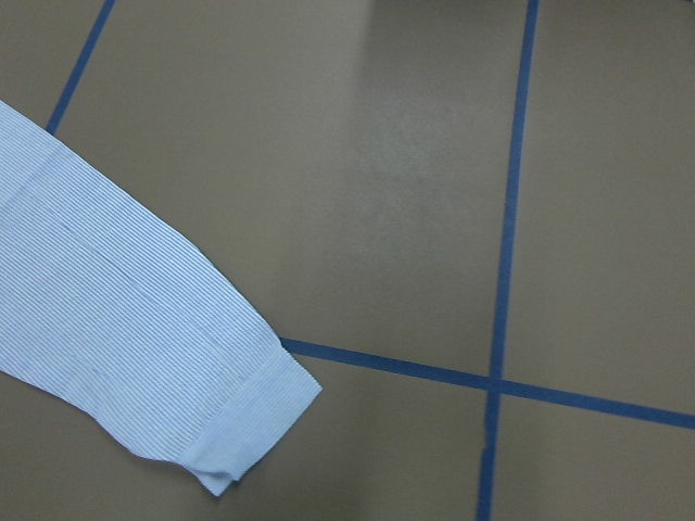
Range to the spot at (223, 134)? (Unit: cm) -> 43.4 cm
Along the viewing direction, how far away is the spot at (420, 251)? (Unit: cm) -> 40.0 cm
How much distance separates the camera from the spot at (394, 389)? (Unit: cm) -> 36.6 cm
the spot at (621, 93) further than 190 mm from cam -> Yes
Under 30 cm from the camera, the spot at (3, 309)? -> No
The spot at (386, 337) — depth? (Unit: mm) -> 378 mm
